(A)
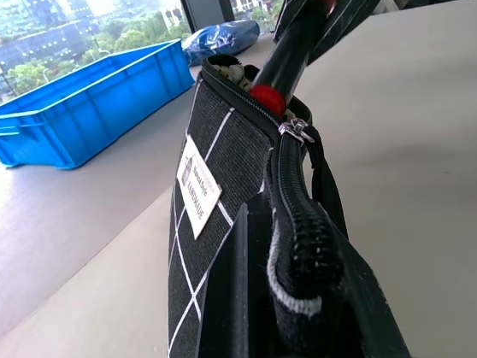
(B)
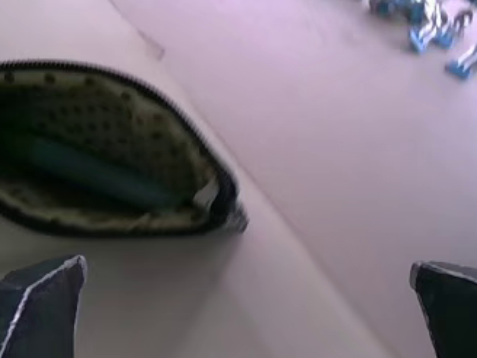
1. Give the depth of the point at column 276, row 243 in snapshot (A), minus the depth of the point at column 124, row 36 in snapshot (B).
-32.5 centimetres
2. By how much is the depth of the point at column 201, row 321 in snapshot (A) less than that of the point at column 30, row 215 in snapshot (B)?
17.9 centimetres
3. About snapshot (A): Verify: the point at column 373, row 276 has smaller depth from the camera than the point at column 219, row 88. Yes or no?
yes
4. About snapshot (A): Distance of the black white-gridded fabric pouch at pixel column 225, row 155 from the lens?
12.6 centimetres
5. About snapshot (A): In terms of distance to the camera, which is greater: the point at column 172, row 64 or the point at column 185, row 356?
the point at column 172, row 64
